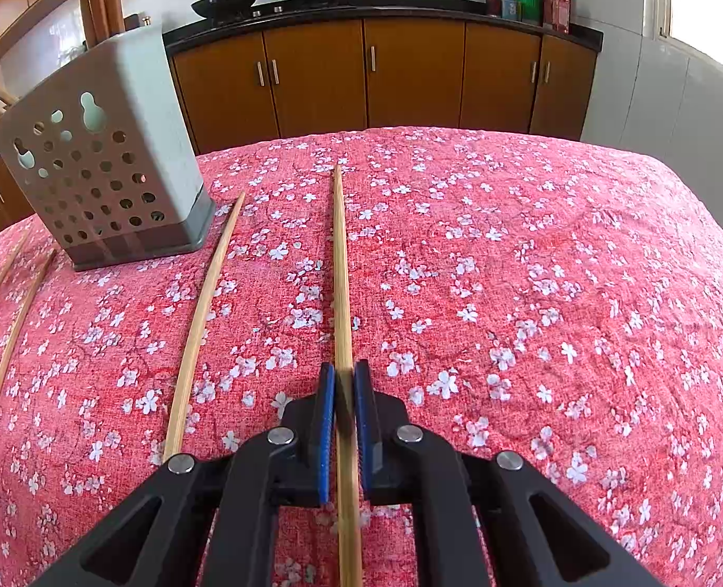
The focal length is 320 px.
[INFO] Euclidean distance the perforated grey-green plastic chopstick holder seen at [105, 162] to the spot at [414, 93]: 133.8 cm.
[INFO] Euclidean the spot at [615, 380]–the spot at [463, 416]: 8.5 cm.
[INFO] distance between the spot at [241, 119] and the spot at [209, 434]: 137.7 cm.
